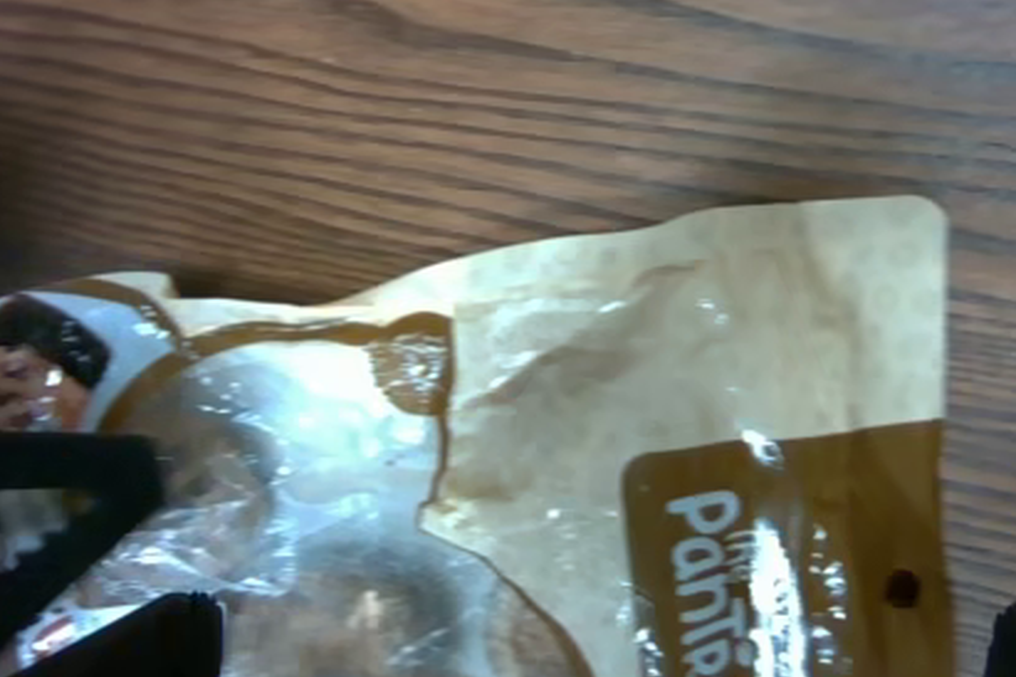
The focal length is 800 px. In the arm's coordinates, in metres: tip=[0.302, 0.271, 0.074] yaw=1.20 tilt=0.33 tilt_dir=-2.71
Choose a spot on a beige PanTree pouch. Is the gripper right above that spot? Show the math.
Beige PanTree pouch: pixel (552, 517)
Going straight down, the gripper lands at: (687, 467)
Offset right in the picture ~ -0.026 m
Offset up in the picture ~ -0.012 m
Picture right, in the arm's axes = (cos(yaw), sin(yaw)) = (cos(1.20), sin(1.20)) = (0.362, 0.932)
Picture up, in the arm's axes = (-sin(yaw), cos(yaw)) = (-0.932, 0.362)
Move = offset right * picture right + offset up * picture up = -0.026 * (0.362, 0.932) + (-0.012) * (-0.932, 0.362) = (0.002, -0.029) m
Goal = tip + move = (0.302, 0.271) + (0.002, -0.029) = (0.304, 0.242) m
Length of the move = sqrt(0.002**2 + (-0.029)**2) = 0.029 m
Lined up (within 0.02 m)? 0.029 >= 0.02, so no
